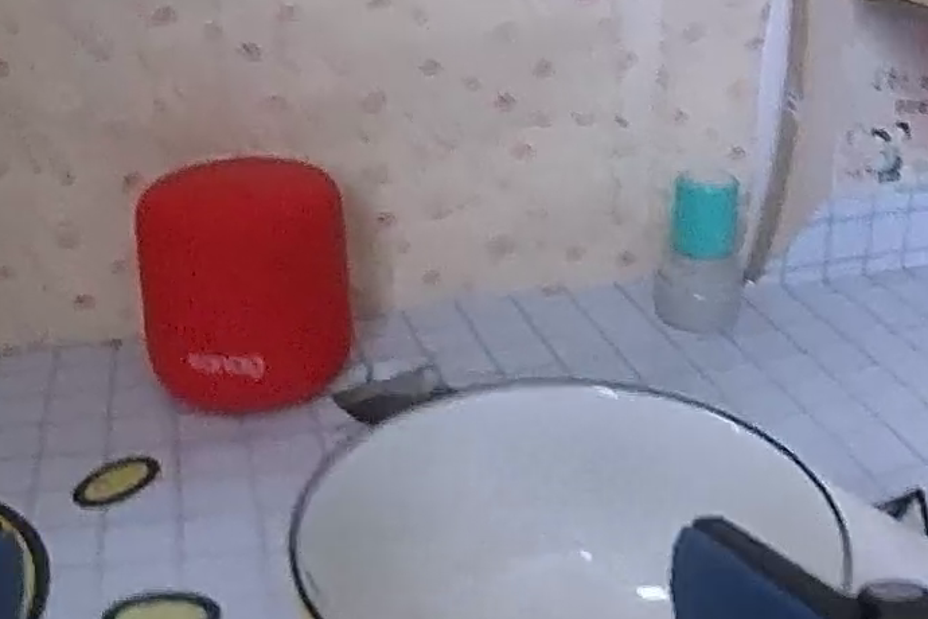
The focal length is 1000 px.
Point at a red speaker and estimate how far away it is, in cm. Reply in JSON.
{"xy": [240, 238], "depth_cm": 34.2}
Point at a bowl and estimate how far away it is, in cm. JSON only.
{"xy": [478, 560], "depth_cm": 24.8}
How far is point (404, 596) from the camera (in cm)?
23.4
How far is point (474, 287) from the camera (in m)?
0.449
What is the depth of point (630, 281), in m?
0.457
